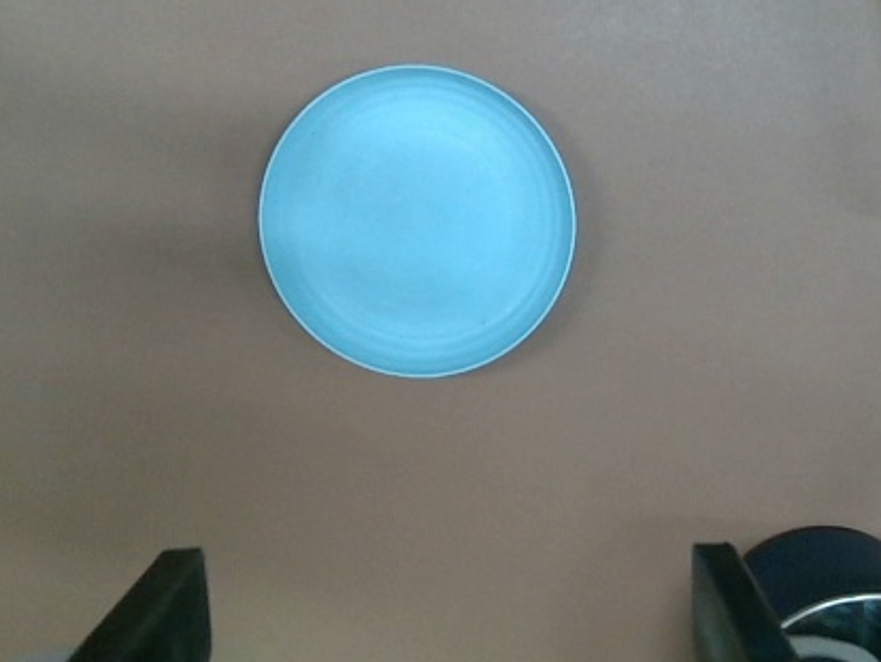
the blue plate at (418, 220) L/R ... Left
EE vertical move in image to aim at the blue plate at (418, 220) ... Up
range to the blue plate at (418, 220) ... 53.8 cm
